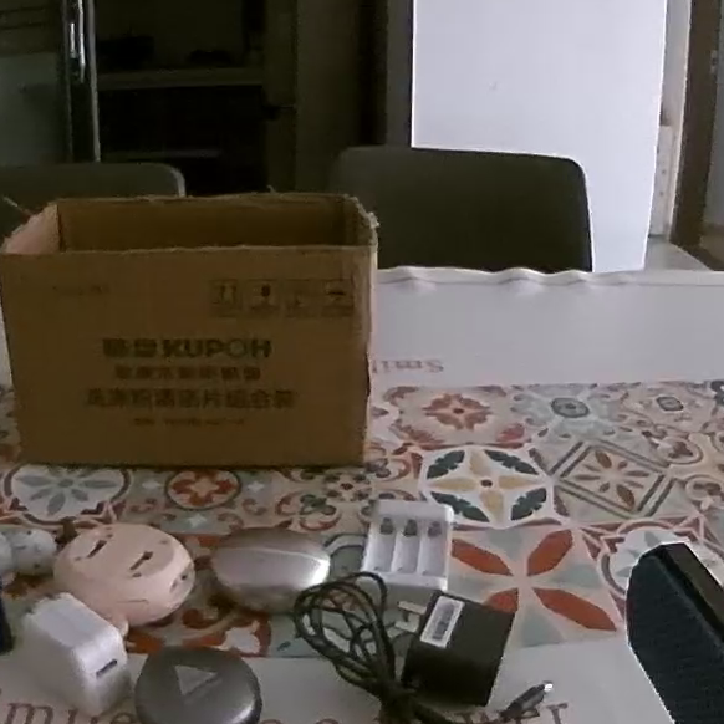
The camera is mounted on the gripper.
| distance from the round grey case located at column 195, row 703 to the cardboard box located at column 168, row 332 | 0.22 m |
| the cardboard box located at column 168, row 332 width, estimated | 0.22 m |
